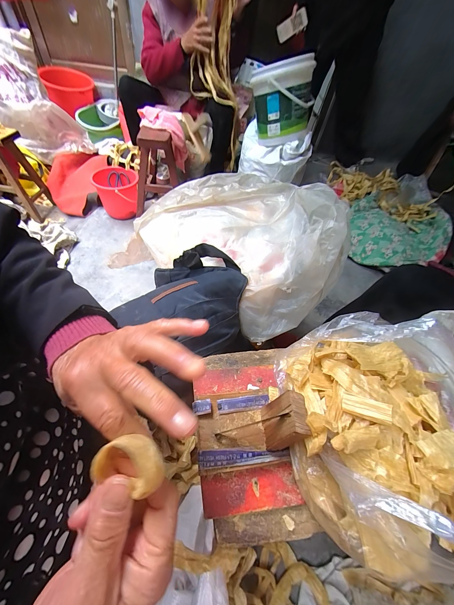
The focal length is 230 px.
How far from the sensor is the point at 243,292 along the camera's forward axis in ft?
1.649

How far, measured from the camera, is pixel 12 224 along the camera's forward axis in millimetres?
256

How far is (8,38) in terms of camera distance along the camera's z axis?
50.47 inches

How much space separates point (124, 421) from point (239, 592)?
52.7cm

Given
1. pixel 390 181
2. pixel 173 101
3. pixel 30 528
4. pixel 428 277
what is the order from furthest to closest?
pixel 390 181, pixel 173 101, pixel 428 277, pixel 30 528

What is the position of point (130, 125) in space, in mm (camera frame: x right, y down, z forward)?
(-597, -1057, 1440)

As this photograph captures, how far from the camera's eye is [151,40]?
1296 mm

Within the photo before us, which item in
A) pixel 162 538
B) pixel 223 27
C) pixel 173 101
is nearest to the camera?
pixel 162 538

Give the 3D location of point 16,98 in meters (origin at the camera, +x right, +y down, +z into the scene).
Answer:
(-1.200, -1.150, 1.313)

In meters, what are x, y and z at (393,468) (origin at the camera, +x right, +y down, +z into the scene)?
(0.151, 0.153, 0.217)

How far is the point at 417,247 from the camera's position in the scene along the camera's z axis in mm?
1293

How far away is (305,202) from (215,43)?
4.045 feet

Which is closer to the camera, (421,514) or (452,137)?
(421,514)

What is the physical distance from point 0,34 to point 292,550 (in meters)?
2.585

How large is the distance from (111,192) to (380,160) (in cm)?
212.4

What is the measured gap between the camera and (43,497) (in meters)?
0.216

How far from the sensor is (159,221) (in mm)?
592

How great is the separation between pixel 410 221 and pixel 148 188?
4.659 feet

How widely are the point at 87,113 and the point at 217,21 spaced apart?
3.827ft

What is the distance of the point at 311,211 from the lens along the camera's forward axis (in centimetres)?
52.3

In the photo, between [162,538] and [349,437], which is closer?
[162,538]

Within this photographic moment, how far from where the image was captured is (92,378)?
0.512 ft
